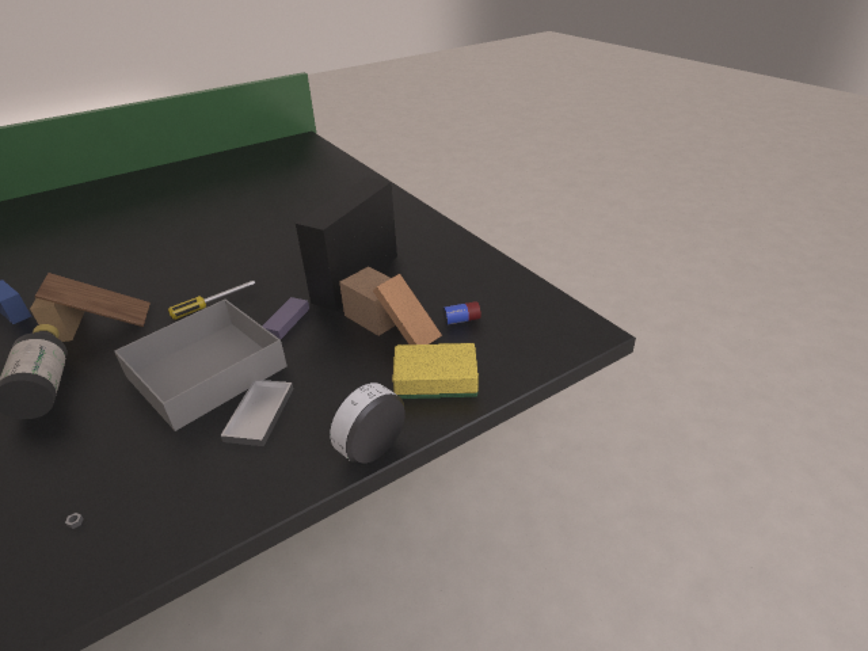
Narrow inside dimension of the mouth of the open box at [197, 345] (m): 0.137
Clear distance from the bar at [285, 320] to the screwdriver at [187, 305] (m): 0.085
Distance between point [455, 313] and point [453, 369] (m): 0.134
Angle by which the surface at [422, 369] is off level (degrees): 0
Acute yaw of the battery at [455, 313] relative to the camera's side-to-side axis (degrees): 15
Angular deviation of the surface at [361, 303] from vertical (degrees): 1
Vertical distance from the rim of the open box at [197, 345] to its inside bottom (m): 0.043
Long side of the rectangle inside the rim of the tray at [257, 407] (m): 0.091
